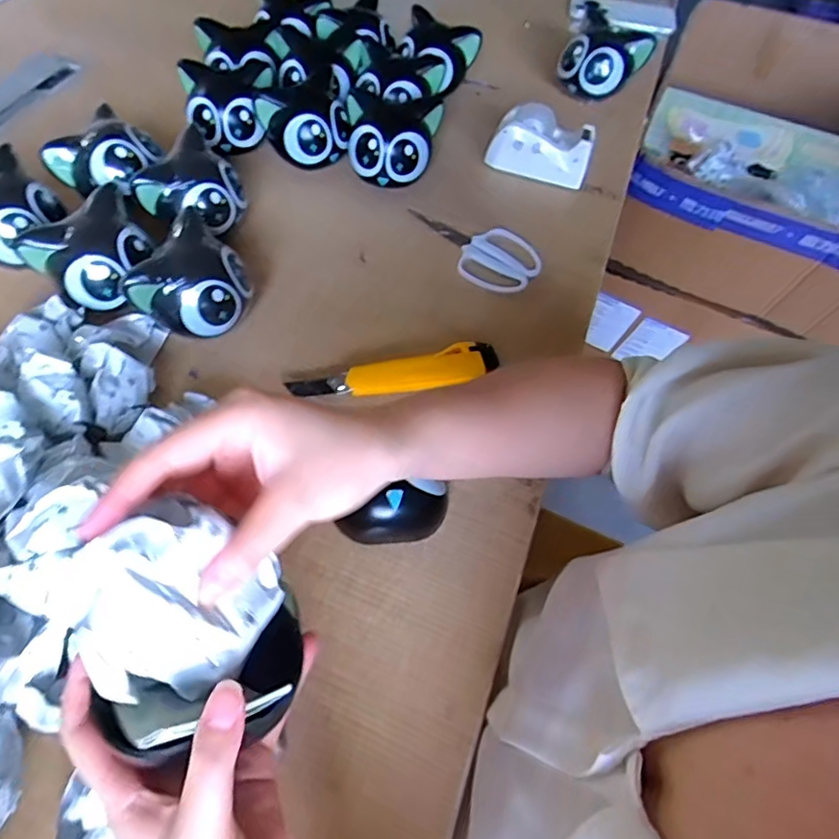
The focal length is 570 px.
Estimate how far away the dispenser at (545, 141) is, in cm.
65.7
